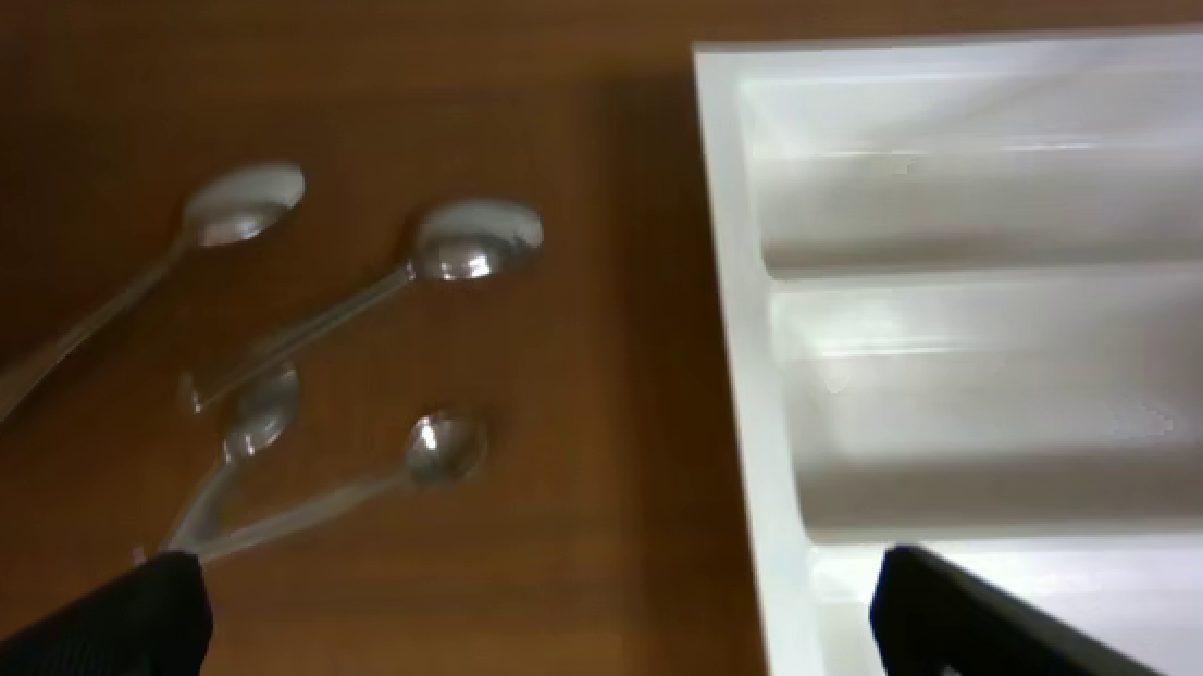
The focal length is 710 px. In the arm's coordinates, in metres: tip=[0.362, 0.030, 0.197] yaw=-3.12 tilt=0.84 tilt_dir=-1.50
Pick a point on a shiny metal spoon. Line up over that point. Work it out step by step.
Shiny metal spoon: pixel (444, 453)
Going straight down, the gripper lands at: (567, 613)
Gap right in the image ≈ -0.053 m
Gap up in the image ≈ 0.065 m
Image right, in the arm's axes = (cos(yaw), sin(yaw)) = (cos(-3.12), sin(-3.12)) = (-1.000, -0.022)
Image up, in the arm's axes = (-sin(yaw), cos(yaw)) = (0.022, -1.000)
Move = gap right × image right + gap up × image up = -0.053 × (-1.000, -0.022) + 0.065 × (0.022, -1.000) = (0.054, -0.064) m
Goal = tip + move = (0.362, 0.030) + (0.054, -0.064) = (0.416, -0.034) m
Length of the move = √(0.054² + (-0.064)²) = 0.084 m
Lined up before moving (within 0.02 m)? 0.084 ≥ 0.02, so no
